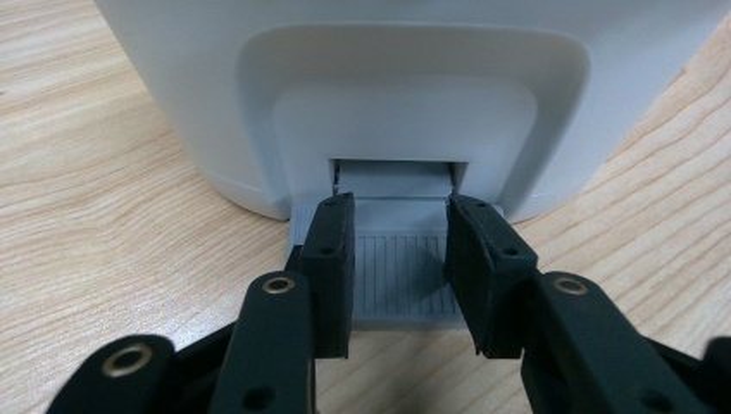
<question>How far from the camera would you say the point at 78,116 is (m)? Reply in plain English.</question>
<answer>Relative to the camera, the point at 78,116 sits at a depth of 0.166 meters.</answer>
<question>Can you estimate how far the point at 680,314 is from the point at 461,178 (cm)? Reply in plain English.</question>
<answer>Straight-line distance, the point at 461,178 to the point at 680,314: 8.2 centimeters.</answer>
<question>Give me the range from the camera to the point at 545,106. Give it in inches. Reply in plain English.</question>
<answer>The camera sees the point at 545,106 at a depth of 3.5 inches.</answer>
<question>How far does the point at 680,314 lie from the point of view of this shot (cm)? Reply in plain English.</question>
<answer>Along the camera's viewing axis, the point at 680,314 is 11.6 centimeters out.</answer>
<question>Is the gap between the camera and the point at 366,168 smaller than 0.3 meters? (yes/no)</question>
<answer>Yes.</answer>
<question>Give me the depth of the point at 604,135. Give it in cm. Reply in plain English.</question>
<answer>The camera sees the point at 604,135 at a depth of 10.0 centimeters.</answer>
